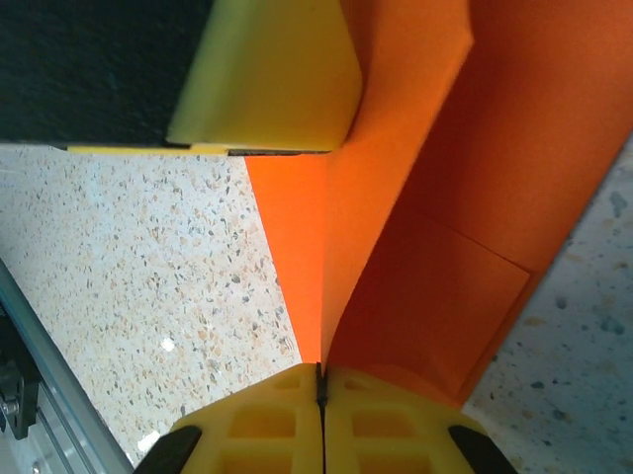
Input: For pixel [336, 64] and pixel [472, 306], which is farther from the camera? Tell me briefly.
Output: Pixel [472, 306] is further away.
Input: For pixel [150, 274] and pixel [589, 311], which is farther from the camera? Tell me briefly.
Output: Pixel [150, 274] is further away.
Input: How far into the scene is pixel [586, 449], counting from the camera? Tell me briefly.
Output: 76 mm, roughly.
